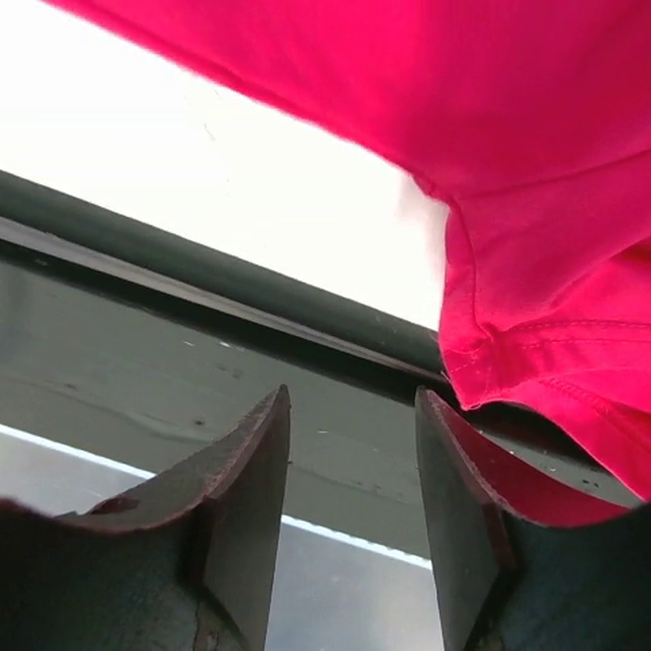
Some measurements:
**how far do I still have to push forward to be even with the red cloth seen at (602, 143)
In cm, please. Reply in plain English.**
Projected onto the approach axis, the distance from the fingertips to the red cloth seen at (602, 143) comes to 3.4 cm.

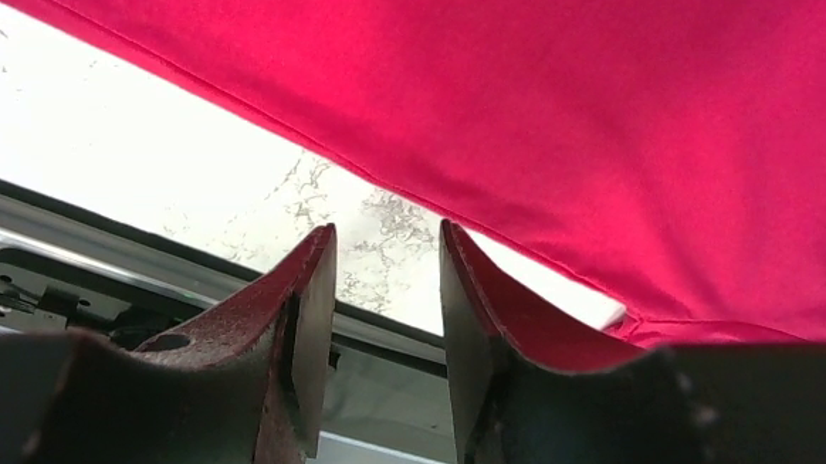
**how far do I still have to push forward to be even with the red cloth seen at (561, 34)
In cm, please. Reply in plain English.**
Projected onto the approach axis, the distance from the fingertips to the red cloth seen at (561, 34) comes to 7.8 cm.

